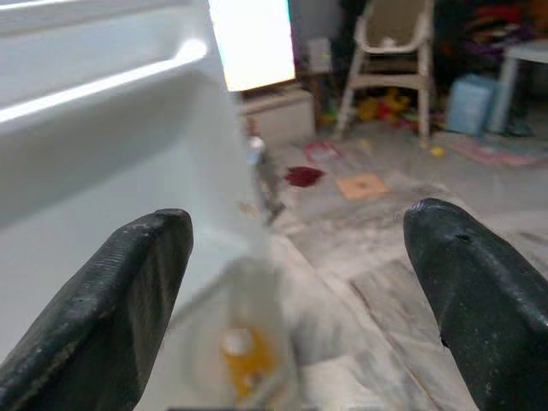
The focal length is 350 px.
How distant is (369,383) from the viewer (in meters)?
0.91

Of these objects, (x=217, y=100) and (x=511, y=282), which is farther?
(x=217, y=100)

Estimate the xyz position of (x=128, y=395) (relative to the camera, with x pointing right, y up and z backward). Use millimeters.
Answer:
(-28, -37, -66)

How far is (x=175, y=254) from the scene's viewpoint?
0.288 feet

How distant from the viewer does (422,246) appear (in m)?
0.09

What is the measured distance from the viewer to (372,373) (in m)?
0.93

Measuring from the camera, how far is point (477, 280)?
6.8 cm

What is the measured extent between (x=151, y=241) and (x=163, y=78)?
301mm

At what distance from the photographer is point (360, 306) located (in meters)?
1.11

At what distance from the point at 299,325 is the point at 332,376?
187 mm

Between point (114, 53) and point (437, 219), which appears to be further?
point (114, 53)

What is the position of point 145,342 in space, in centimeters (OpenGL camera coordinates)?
(-2.6, -2.9, -7.1)

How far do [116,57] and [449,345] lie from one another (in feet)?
1.05

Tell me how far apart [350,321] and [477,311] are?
1.08m

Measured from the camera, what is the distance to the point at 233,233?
0.46 meters

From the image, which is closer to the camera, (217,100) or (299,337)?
(217,100)

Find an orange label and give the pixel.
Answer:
[240,346]

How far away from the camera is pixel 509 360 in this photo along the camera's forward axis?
6.1cm
